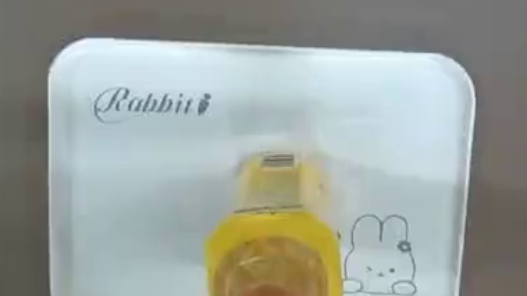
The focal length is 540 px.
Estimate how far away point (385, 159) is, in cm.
39.5
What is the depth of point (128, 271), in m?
0.410
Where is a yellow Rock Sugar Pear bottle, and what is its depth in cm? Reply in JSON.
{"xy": [267, 266], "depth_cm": 21.3}
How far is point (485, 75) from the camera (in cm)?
38.8
